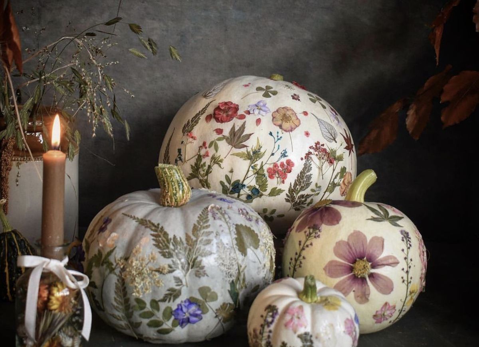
**distance camera the spot at (284, 178)
No need to be exact. Answer in a sentence.**
The distance between the lens and the spot at (284, 178) is 42 inches.

**What is the depth value of the white ribbon bow? No need to be exact. Answer in a sentence.**
The white ribbon bow is at a depth of 32 inches.

**Work out how far the large cream pumpkin at (262, 146) is from the camera's viewpoint. No need to be exact. Answer in a sentence.**
The estimated depth of the large cream pumpkin at (262, 146) from the camera is 42 inches.

**What's the distance to the grey-white pumpkin at (175, 261) from the camera position? No need to be exact. Answer in a sentence.**
The depth at the grey-white pumpkin at (175, 261) is 35 inches.

**Depth of the spot at (142, 230) from the viewer? No need to be exact. Answer in a sentence.**
The distance between the lens and the spot at (142, 230) is 35 inches.

**From where the camera stands, is the lit candle at (54, 196) or the spot at (371, 92) closer? Answer in a sentence.**
Looking at the lit candle at (54, 196) and the spot at (371, 92), what sits nearer the lens is the lit candle at (54, 196).

